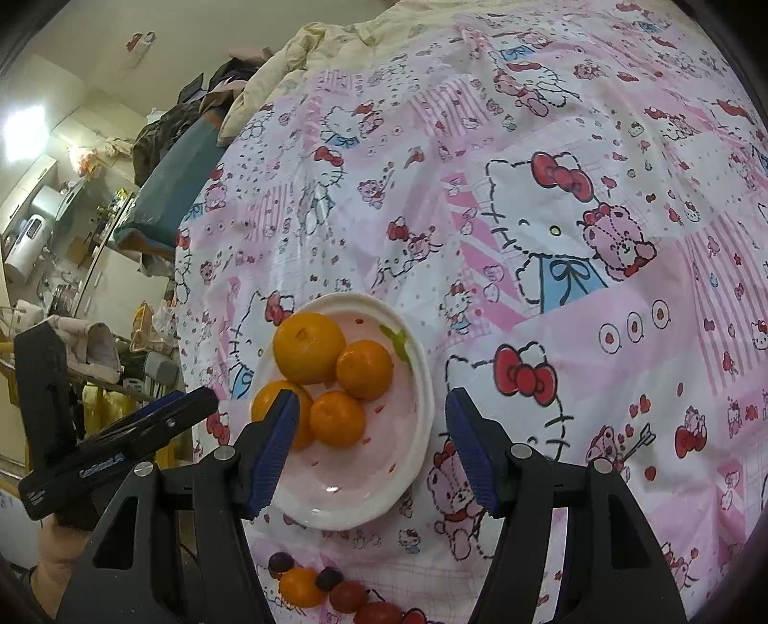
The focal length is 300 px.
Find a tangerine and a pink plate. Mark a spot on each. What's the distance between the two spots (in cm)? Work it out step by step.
Tangerine: pixel (307, 343), depth ≈ 22.7 cm
Pink plate: pixel (329, 488), depth ≈ 21.6 cm
Difference across the image ≈ 12.2 cm
Depth difference = 22.7 - 21.6 = 1.1 cm
Straight-line distance = √(difference across the image² + depth difference²) = √(12.2² + 1.1²) = 12.2 cm
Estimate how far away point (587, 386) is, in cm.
13.6
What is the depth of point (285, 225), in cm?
37.4
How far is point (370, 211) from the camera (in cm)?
30.0
